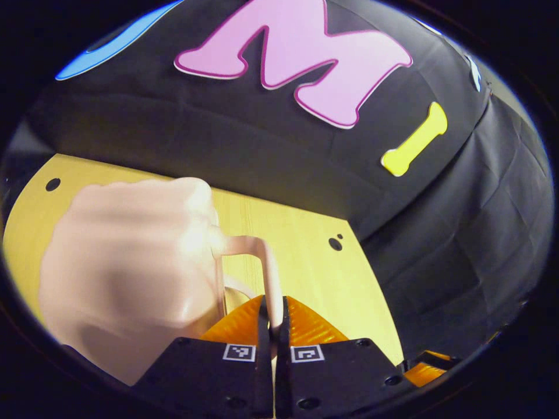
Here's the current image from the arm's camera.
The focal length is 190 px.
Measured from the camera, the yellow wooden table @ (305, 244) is 20.9 inches away.
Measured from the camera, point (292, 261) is 18.2 inches away.
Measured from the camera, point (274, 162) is 16.8 inches away.
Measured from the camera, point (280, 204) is 23.7 inches away.
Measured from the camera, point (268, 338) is 2.9 inches away.
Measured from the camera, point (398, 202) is 25.8 inches away.
